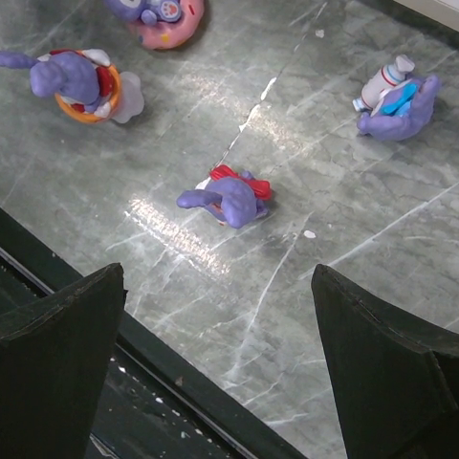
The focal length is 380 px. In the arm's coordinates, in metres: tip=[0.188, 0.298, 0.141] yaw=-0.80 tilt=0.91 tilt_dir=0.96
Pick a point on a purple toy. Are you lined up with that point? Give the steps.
Purple toy: pixel (233, 198)
Where the gripper would land, going straight down: (268, 254)
Gap right in the picture ≈ -0.006 m
Gap up in the picture ≈ 0.034 m
Picture right, in the arm's axes = (cos(yaw), sin(yaw)) = (cos(-0.80), sin(-0.80)) = (0.697, -0.717)
Picture up, in the arm's axes = (-sin(yaw), cos(yaw)) = (0.717, 0.697)
Move = gap right × picture right + gap up × picture up = -0.006 × (0.697, -0.717) + 0.034 × (0.717, 0.697) = (0.020, 0.028) m
New position = tip + move = (0.188, 0.298) + (0.020, 0.028) = (0.208, 0.326) m
Distance to move = √(0.020² + 0.028²) = 0.034 m
Lined up (within 0.02 m)? 0.034 ≥ 0.02, so no
